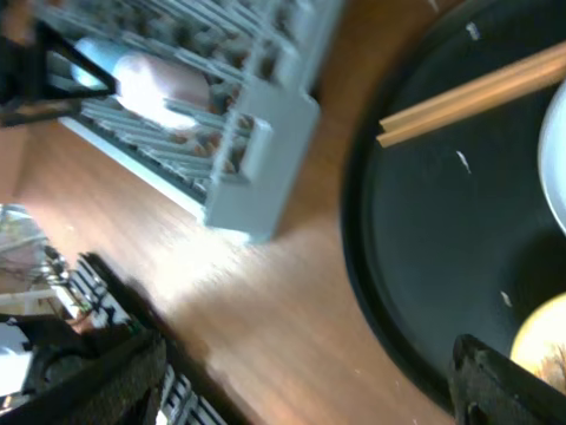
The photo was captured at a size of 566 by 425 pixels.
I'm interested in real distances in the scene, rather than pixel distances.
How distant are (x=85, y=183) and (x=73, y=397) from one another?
0.714m

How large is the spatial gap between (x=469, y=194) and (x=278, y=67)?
20.3 centimetres

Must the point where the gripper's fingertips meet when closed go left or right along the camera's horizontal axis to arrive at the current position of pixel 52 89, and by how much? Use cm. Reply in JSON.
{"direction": "left", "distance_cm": 19.3}

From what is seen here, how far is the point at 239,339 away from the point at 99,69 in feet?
1.067

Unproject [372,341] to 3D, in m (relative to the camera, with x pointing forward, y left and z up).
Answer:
(0.362, -0.086, -0.124)

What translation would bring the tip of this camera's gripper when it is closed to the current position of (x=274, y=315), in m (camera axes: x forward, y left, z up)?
(0.340, 0.015, -0.082)

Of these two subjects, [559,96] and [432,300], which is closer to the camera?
[559,96]

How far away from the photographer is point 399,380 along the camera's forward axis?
0.345m

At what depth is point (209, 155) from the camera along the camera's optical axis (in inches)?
19.07

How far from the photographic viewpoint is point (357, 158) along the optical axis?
1.185ft

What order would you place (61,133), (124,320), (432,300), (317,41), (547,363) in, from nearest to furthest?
(547,363)
(432,300)
(317,41)
(124,320)
(61,133)

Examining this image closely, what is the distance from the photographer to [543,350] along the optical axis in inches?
10.08

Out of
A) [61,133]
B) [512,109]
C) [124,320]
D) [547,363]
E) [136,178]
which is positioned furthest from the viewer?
[61,133]

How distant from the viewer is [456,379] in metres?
0.088

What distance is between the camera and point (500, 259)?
0.969 ft

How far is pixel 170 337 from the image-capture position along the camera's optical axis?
1.785ft

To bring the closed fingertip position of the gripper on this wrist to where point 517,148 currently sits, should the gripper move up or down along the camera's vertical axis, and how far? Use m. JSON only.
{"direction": "up", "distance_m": 0.085}

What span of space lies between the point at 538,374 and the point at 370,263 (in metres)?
0.156

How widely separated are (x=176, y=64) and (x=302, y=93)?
0.173 m

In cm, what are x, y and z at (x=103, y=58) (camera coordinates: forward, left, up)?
(46.7, 21.4, 18.4)

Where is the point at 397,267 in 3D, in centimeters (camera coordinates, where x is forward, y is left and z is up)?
(34.6, -10.6, -5.0)

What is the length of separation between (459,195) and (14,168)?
0.941m

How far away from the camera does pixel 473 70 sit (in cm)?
30.9

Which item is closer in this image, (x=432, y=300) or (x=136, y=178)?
(x=432, y=300)

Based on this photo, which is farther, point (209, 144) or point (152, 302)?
point (152, 302)

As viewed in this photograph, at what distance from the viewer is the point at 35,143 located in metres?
0.832

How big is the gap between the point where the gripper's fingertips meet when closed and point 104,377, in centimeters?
4.5
